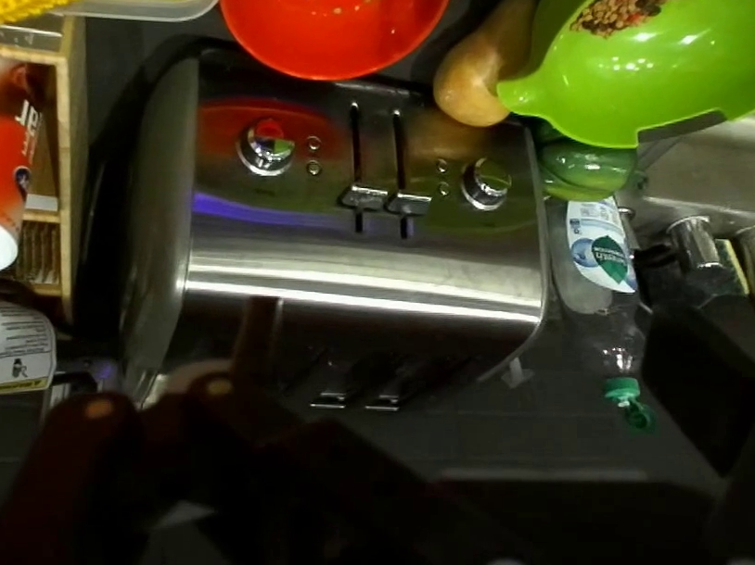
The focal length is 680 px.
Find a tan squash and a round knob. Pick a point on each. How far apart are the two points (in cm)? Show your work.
Tan squash: pixel (490, 55), depth ≈ 46.1 cm
Round knob: pixel (262, 147), depth ≈ 43.7 cm
Gap in the image plane ≈ 16.5 cm
Depth gap = 46.1 − 43.7 = 2.4 cm
Straight-line distance = √(gap in the image plane² + depth gap²) = √(16.5² + 2.4²) = 16.7 cm
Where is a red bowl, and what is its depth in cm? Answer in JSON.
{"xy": [325, 36], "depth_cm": 46.0}
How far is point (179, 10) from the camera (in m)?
0.384
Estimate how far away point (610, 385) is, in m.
0.577
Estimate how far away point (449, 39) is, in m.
0.502
